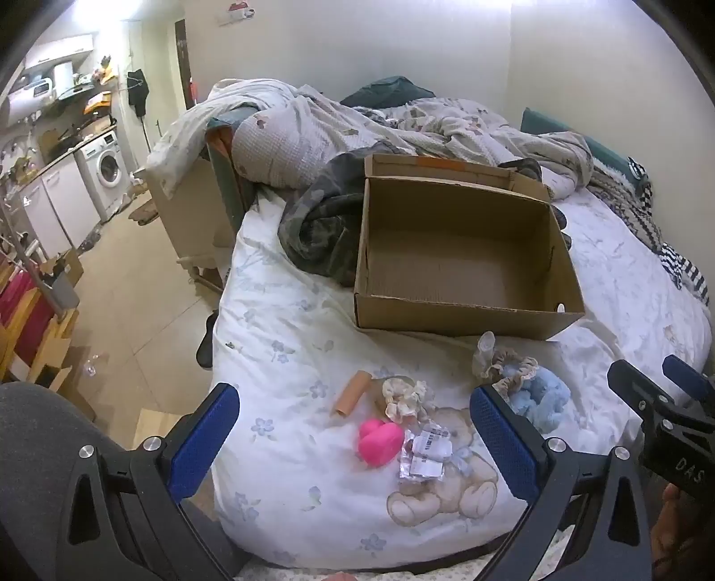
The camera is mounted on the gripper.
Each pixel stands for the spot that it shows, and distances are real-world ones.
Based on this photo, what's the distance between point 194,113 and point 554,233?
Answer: 96.0 centimeters
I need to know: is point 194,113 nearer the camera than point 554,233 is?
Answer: No
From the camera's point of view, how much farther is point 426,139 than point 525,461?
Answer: 56.3 centimeters
